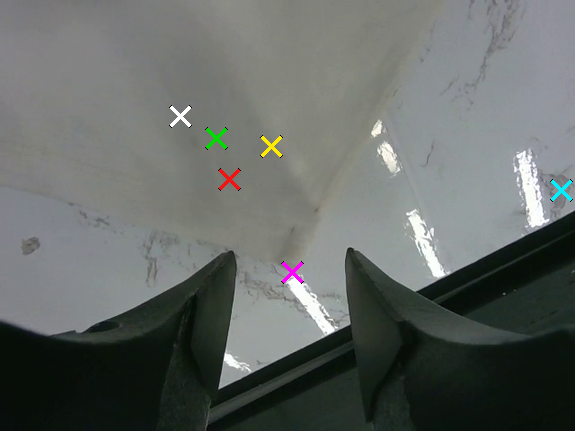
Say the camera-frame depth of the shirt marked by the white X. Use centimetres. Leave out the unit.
14.3
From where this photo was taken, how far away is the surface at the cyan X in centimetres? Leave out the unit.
19.0
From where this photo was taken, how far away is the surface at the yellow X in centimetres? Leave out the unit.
15.5
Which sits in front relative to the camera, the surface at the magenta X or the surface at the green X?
surface at the green X
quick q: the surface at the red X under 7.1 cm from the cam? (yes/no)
no
